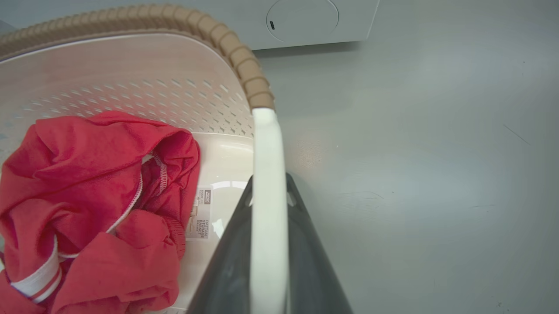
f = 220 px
Operator: Camera distance of the spot at x=471, y=192?
Robot: 0.223 m
Operator: From this vantage point, how far off is the spot at x=481, y=119?
Robot: 0.238 m
Operator: Has the spot at x=191, y=173 got more than 0.1 m of space between it and the camera? Write 1 for yes and 0 for no.
Robot: 1
